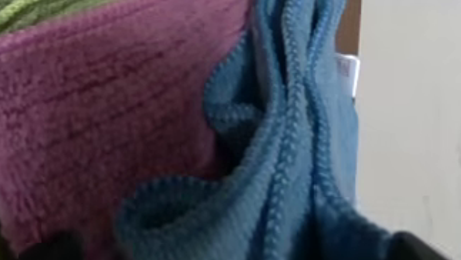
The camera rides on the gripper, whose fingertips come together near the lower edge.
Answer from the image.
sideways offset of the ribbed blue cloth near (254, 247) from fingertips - 0.007 metres right
